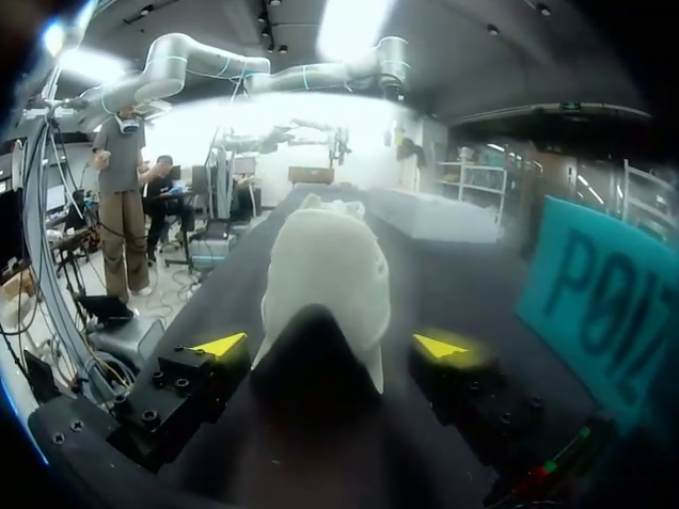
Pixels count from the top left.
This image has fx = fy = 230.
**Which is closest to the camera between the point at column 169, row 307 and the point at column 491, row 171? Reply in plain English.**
The closer one is the point at column 169, row 307.

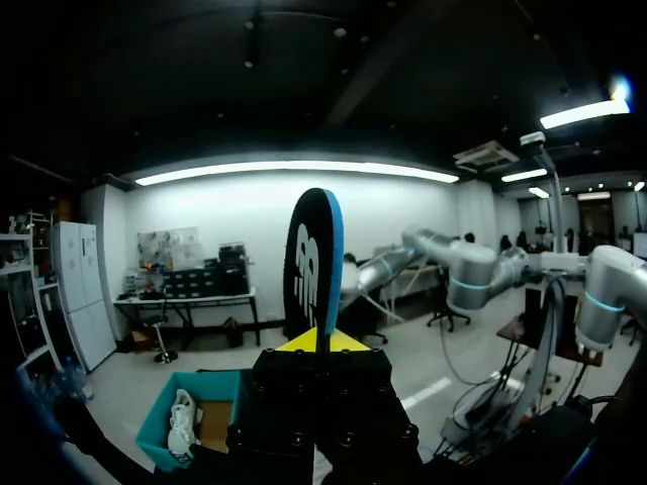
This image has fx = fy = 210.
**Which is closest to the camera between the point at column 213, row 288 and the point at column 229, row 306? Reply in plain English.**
The closer one is the point at column 213, row 288.

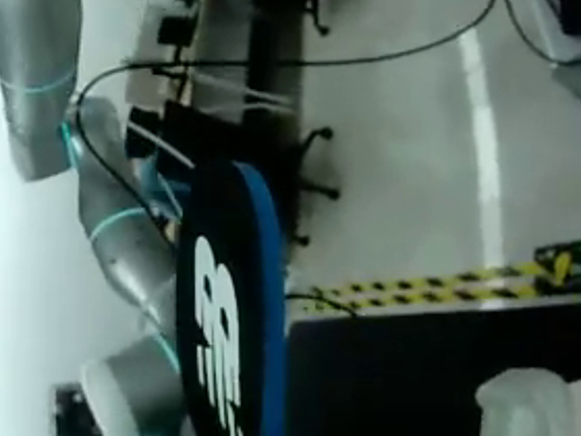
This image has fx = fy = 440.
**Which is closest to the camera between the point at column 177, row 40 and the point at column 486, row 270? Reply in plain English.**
The closer one is the point at column 486, row 270.

